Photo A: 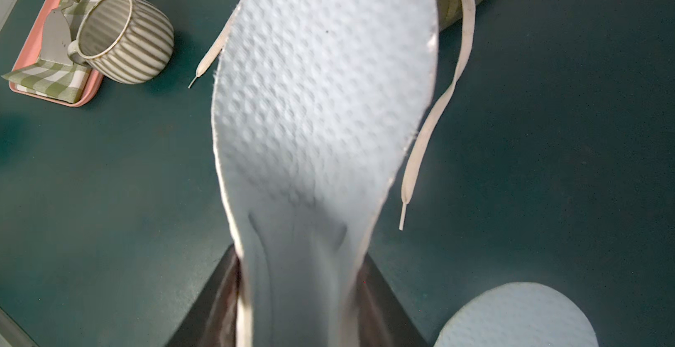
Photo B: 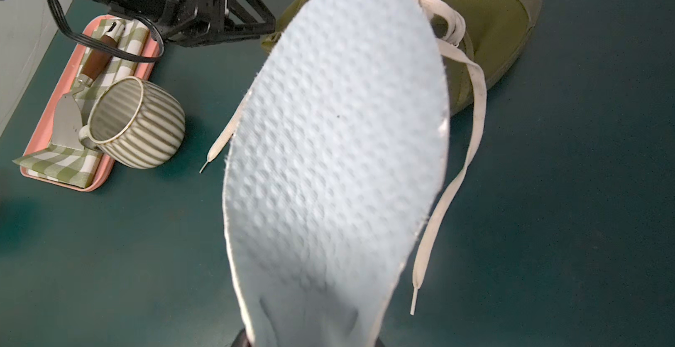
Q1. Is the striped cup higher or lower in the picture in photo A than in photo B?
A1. Higher.

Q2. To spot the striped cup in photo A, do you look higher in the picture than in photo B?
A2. Yes.

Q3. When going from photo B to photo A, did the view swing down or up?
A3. Down.

